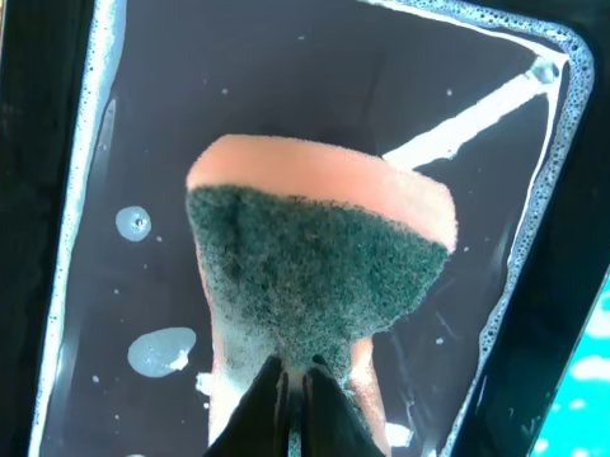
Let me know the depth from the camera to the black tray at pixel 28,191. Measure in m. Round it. ~0.14 metres
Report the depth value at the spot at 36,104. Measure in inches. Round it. ~5 inches
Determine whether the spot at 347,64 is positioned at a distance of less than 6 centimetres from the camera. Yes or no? no
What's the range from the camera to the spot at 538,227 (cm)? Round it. ~15 centimetres
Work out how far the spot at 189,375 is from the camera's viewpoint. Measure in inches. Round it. ~7 inches
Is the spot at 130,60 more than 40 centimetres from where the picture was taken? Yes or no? no
